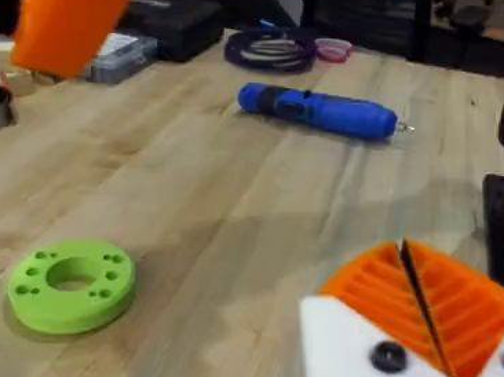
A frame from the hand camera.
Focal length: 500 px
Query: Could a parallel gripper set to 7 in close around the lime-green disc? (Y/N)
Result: Y
